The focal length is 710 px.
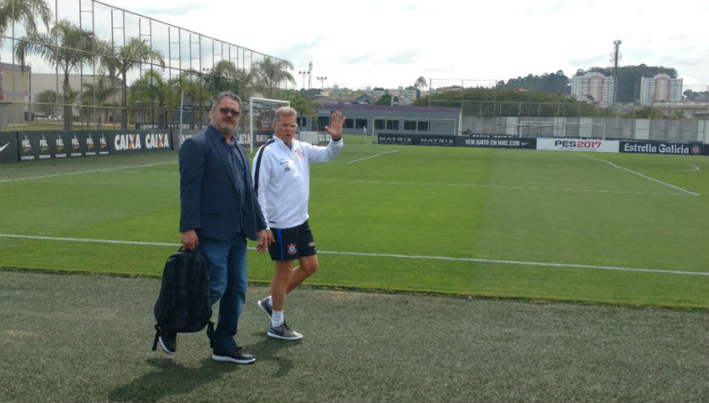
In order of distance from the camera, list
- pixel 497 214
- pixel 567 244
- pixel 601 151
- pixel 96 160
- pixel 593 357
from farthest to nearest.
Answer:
1. pixel 601 151
2. pixel 96 160
3. pixel 497 214
4. pixel 567 244
5. pixel 593 357

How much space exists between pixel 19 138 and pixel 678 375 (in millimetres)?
25429

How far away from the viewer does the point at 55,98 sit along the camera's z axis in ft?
105

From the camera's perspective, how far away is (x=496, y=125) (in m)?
77.6

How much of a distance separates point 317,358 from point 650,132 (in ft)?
247

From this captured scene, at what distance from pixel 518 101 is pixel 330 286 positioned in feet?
245

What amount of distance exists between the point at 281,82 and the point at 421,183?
44.5 meters

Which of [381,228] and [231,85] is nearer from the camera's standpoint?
[381,228]

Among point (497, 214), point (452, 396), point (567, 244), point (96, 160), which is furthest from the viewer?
point (96, 160)

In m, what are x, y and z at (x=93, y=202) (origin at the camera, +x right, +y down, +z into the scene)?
(-5.31, 0.02, 14.42)

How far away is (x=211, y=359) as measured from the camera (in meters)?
5.27

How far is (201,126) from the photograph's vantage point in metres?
46.7

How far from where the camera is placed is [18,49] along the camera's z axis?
30.2 m

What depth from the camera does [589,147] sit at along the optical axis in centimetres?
5306

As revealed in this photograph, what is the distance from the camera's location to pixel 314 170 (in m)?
25.1

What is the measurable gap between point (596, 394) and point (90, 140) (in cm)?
2869

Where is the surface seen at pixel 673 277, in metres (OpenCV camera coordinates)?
(3.86, 0.93, 8.59)

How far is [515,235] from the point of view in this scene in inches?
458

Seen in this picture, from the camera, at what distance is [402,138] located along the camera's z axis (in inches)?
2360

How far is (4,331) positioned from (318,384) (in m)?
2.81

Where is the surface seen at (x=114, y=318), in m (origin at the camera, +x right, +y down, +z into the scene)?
(-2.10, 1.03, 6.23)

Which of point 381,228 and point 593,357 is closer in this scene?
point 593,357

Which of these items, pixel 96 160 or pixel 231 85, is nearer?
pixel 96 160
